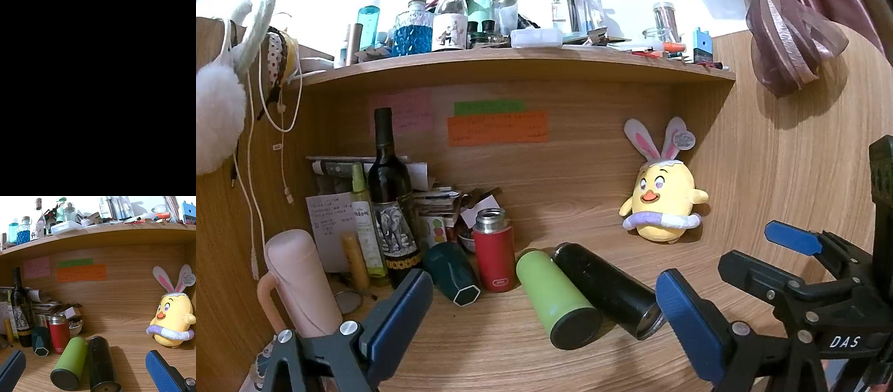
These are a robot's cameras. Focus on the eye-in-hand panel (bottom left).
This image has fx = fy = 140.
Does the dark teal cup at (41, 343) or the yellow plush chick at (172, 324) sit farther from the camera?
The dark teal cup
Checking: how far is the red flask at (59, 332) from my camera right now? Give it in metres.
Roughly 0.413 m
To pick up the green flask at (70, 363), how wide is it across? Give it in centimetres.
Roughly 6.1 cm
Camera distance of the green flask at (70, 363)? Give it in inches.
Roughly 11.8 in
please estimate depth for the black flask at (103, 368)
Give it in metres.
Roughly 0.274 m
